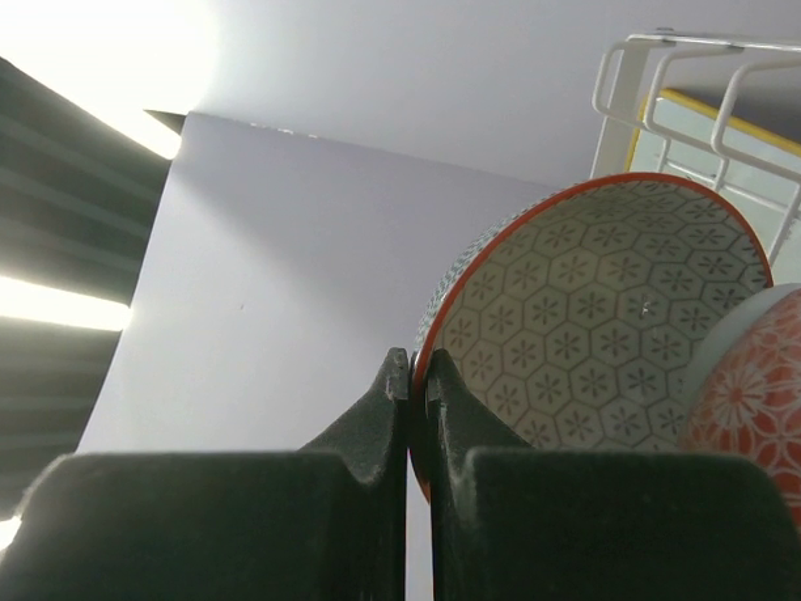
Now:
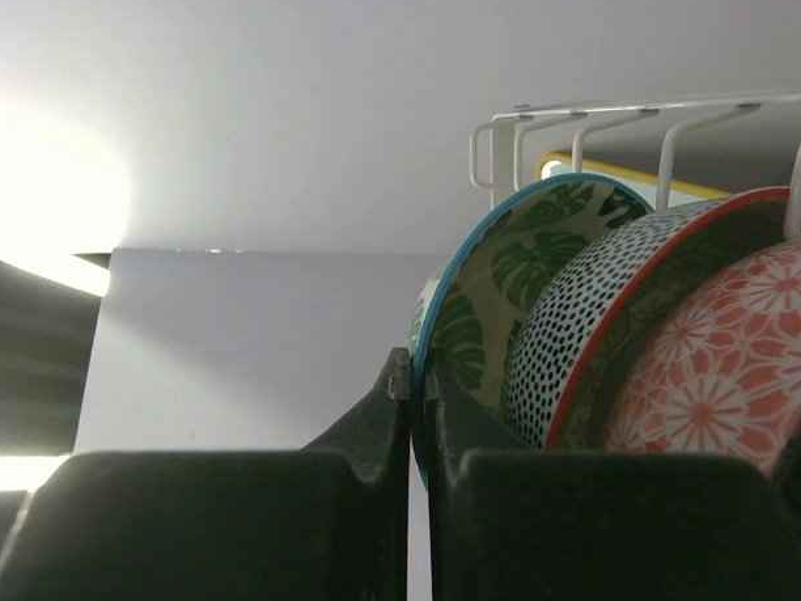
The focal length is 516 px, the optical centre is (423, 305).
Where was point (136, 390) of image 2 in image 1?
[196, 257]
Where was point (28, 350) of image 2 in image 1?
[97, 199]
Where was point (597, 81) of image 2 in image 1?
[749, 12]
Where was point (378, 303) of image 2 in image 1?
[443, 215]
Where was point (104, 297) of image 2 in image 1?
[173, 161]
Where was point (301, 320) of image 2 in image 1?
[363, 218]
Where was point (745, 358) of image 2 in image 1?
moved
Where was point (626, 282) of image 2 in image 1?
moved
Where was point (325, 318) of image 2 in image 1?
[387, 221]
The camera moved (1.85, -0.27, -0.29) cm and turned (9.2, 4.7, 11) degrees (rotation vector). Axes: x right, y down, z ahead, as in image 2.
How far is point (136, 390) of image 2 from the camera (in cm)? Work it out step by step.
Match in image 1: (196, 257)
Lens distortion: small
Corrected for the turn = (196, 257) rotated by (-9.2, -4.7, -11) degrees = (145, 390)
Disparity in x = 145 - 136 = 9 px, too small to triangulate
Estimated depth ≈ 80.0 cm
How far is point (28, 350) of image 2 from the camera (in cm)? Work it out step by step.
Match in image 1: (97, 199)
Lens distortion: small
Corrected for the turn = (97, 199) rotated by (-9.2, -4.7, -11) degrees = (31, 350)
Disparity in x = 31 - 28 = 3 px, too small to triangulate
Estimated depth ≈ 174.9 cm
